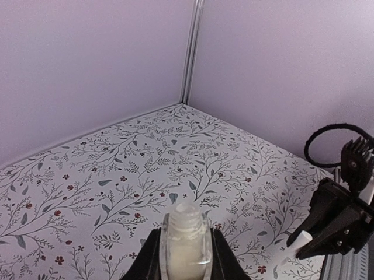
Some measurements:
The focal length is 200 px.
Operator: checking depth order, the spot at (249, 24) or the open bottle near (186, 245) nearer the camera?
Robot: the open bottle near (186, 245)
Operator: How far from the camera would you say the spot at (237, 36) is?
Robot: 69.3 cm
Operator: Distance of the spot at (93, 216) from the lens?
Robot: 33.6 cm
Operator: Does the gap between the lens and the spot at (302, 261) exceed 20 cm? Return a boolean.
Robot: true
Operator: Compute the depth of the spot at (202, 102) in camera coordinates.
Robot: 90.5 cm
